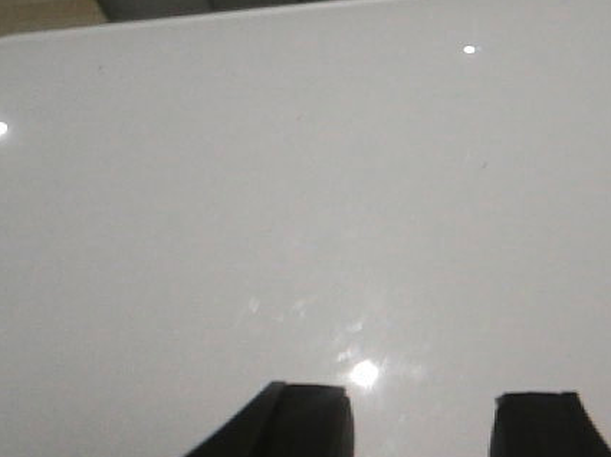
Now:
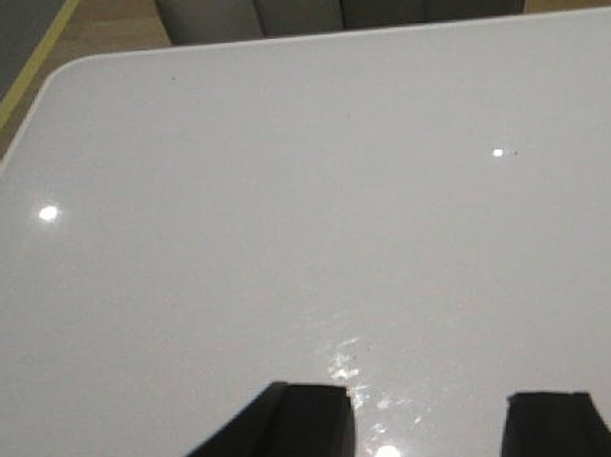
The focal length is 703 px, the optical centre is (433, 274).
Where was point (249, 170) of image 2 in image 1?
[200, 181]
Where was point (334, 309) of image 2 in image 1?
[297, 355]
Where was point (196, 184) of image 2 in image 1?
[143, 200]
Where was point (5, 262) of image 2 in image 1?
out of view
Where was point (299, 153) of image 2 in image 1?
[255, 158]
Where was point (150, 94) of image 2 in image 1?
[87, 83]
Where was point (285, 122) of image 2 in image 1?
[238, 119]
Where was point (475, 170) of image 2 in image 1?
[445, 179]
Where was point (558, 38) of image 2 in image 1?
[535, 8]
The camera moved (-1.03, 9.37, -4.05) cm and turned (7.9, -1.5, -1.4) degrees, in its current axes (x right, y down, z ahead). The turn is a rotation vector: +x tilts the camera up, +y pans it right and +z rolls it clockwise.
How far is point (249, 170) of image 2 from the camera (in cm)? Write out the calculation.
Same point in image 1: (200, 181)
Lens distortion: small
Without the rotation = (200, 181) rotated by (-7.9, 1.5, 1.4) degrees = (223, 273)
Shift in y = 273 - 170 = 103 px
Pixels from centre = 273 - 274 = -1 px
Depth = (focal length · move down - pixels from centre · move ahead) / shift = (703 · 9.37 - (-1) · (-4.05)) / 103 = (6587.11 - 4.05) / 103 = 6583.06 / 103 = 63.9 cm
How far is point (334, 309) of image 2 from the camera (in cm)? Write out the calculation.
Same point in image 1: (297, 355)
Lens distortion: small
Without the rotation = (297, 355) rotated by (-7.9, 1.5, 1.4) degrees = (310, 452)
Shift in y = 452 - 309 = 143 px
Pixels from centre = 452 - 274 = 178 px
Depth = (focal length · move down - pixels from centre · move ahead) / shift = (703 · 9.37 - 178 · (-4.05)) / 143 = (6587.11 - (-720.9)) / 143 = 7308.01 / 143 = 51.1 cm
